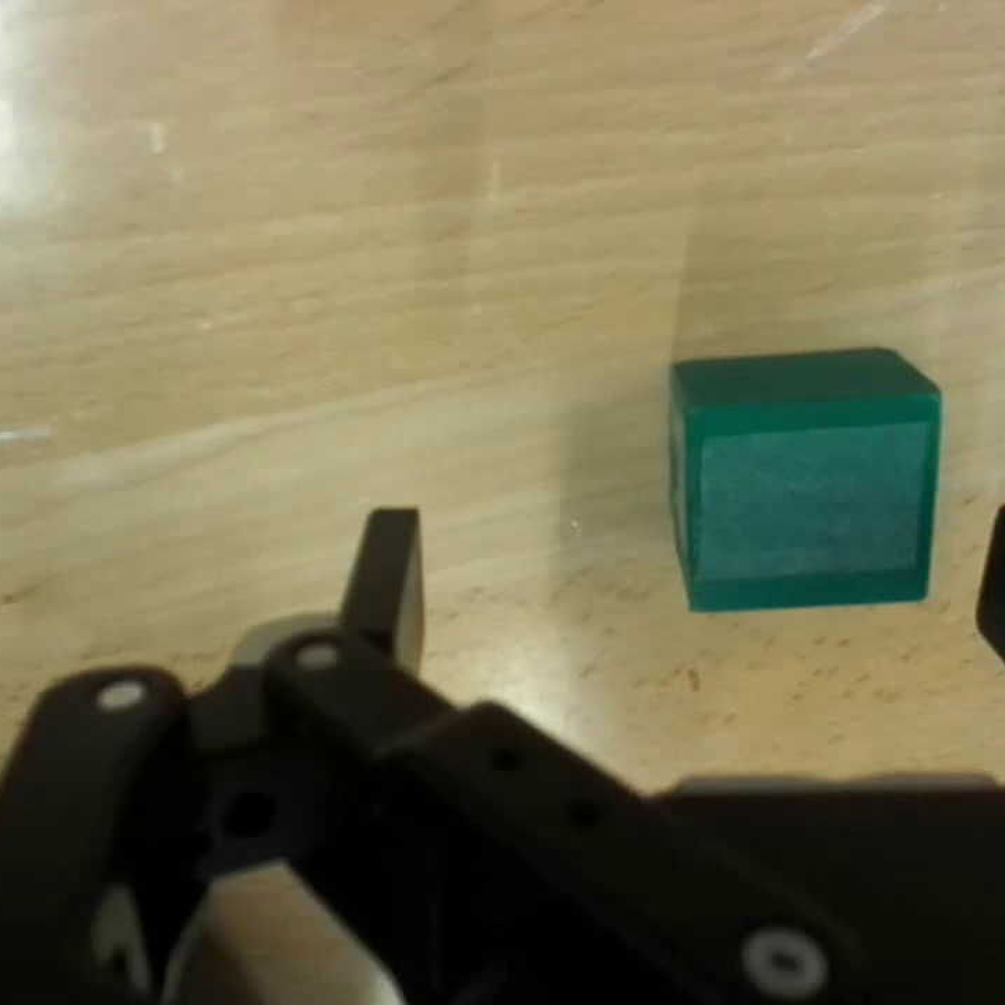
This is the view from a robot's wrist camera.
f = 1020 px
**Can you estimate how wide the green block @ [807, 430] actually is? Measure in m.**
0.039 m.

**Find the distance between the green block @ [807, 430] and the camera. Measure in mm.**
149 mm.

